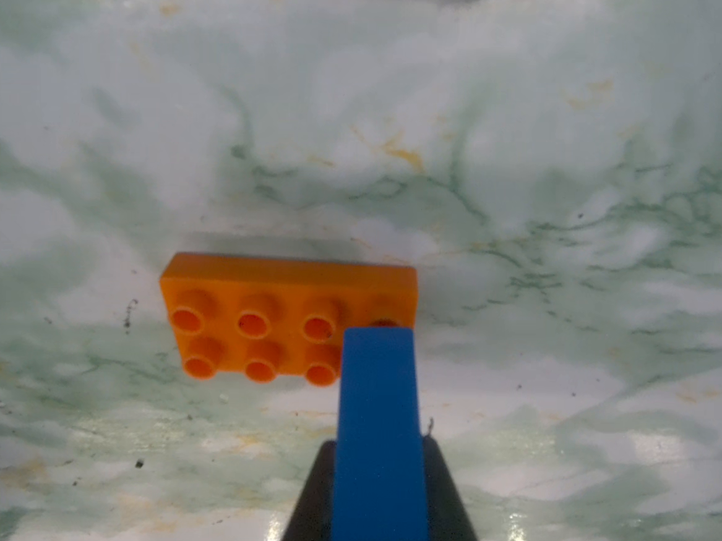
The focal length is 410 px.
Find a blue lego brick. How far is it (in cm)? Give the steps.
Position in the image: (380, 430)
Edges: (335, 466), (424, 466)
Size in pixels = 424 - 335 = 89 px
Actual size ≈ 1.5 cm
Depth = focal length · actual size / size in pixels = 410 · 1.5 / 89 = 6.9 cm
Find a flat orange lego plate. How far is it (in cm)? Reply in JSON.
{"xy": [257, 314], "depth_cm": 9.6}
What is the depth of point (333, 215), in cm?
10.1
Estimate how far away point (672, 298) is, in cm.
11.1
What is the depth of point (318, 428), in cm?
14.4
